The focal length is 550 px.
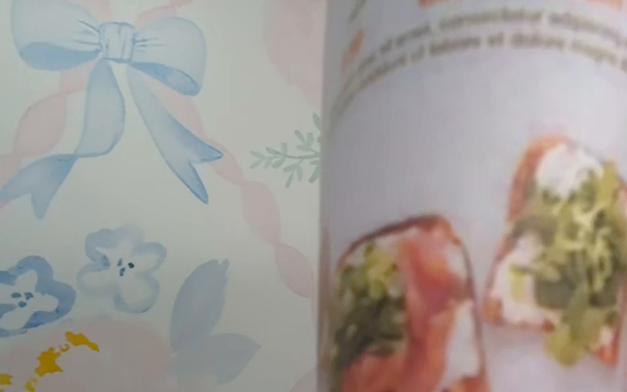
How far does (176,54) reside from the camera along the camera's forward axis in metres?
0.548

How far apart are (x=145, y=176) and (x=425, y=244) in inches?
19.54

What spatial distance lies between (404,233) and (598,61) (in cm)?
3.3

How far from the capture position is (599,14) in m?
0.068

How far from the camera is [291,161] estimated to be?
61.1cm

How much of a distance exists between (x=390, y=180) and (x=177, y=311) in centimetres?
51.6

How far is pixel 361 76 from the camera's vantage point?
0.078 meters

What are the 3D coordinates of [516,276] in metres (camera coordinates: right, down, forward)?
(0.025, 0.009, 0.063)

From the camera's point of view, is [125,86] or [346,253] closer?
[346,253]

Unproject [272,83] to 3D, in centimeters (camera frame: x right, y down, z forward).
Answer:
(-3.3, -10.2, 59.5)

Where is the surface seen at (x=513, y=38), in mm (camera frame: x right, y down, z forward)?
(25, -19, 68)

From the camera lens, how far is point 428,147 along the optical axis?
6.9 cm

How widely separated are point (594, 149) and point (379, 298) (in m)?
0.033

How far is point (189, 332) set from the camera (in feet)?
1.851

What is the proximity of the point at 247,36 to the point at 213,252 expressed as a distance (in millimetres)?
198

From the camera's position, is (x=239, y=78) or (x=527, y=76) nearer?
(x=527, y=76)

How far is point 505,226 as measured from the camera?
0.064m

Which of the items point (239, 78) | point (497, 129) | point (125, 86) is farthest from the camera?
point (239, 78)

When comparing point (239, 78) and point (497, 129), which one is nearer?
point (497, 129)

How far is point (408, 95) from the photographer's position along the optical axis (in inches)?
2.83

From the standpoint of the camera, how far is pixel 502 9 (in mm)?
69

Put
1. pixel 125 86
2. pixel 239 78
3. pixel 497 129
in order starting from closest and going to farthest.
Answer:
pixel 497 129
pixel 125 86
pixel 239 78

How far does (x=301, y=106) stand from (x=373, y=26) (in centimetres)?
54.0
